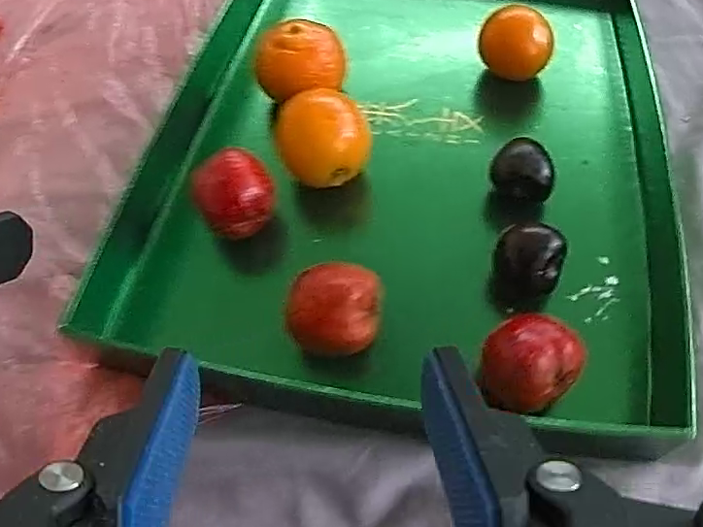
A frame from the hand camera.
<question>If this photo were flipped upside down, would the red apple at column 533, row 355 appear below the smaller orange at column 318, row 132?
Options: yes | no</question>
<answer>no</answer>
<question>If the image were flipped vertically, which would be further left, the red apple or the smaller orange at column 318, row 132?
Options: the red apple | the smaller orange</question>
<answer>the smaller orange</answer>
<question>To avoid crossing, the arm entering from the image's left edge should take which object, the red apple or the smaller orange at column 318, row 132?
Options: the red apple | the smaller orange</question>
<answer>the smaller orange</answer>
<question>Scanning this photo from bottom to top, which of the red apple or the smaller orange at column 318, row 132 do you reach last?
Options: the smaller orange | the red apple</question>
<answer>the smaller orange</answer>
